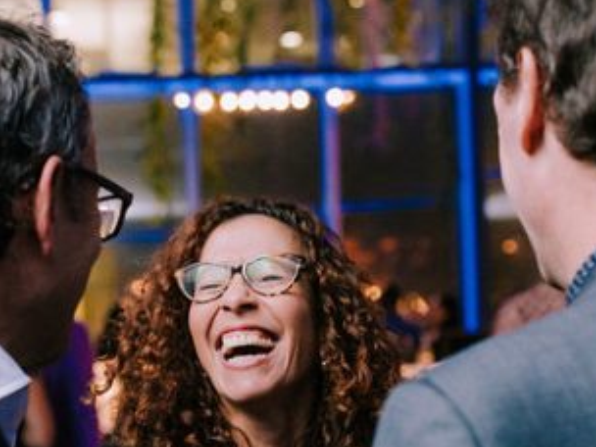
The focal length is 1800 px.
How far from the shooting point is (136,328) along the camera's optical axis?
284 centimetres

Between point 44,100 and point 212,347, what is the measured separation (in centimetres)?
119

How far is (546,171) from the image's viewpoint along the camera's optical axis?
131 centimetres

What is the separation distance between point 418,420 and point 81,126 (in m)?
0.55

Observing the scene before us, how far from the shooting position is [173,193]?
1413 cm

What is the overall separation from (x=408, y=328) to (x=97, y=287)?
18.9 ft

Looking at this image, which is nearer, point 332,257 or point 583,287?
point 583,287

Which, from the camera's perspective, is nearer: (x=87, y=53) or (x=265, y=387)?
(x=265, y=387)

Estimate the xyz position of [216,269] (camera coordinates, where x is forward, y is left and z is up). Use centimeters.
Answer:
(272, 12, -7)

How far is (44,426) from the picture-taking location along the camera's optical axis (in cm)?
568

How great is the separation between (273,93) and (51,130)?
1264 centimetres

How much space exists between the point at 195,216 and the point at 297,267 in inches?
7.4

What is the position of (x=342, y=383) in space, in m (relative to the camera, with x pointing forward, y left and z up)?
(2.71, -0.07, -0.24)

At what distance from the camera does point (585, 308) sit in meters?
1.23

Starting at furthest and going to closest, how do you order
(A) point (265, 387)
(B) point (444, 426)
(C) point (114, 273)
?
(C) point (114, 273) > (A) point (265, 387) > (B) point (444, 426)

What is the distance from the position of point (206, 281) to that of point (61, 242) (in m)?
1.13

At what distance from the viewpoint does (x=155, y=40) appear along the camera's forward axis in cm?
1074

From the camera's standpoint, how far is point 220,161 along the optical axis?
1404 centimetres

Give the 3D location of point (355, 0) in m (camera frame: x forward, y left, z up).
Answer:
(13.89, -0.44, 1.70)

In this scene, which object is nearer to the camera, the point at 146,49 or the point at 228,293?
the point at 228,293

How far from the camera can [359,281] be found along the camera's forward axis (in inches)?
112

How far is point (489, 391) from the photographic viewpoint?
3.78 ft

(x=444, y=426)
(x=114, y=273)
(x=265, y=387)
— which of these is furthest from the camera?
(x=114, y=273)
